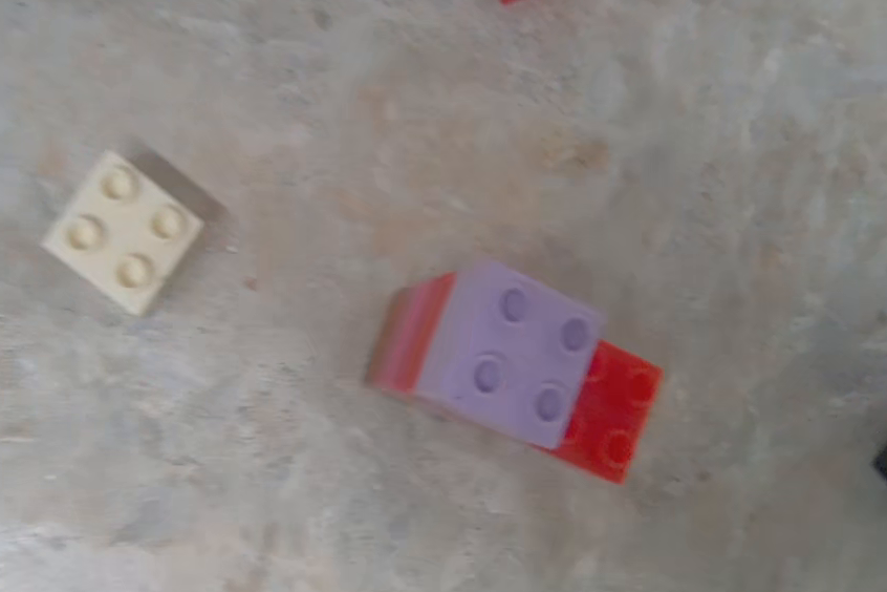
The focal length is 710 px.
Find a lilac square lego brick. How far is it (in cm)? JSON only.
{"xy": [516, 335], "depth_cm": 16.1}
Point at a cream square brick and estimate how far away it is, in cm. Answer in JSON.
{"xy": [125, 234], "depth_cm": 19.8}
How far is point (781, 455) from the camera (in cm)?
26.6
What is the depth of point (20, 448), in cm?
21.3
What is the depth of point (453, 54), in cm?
23.5
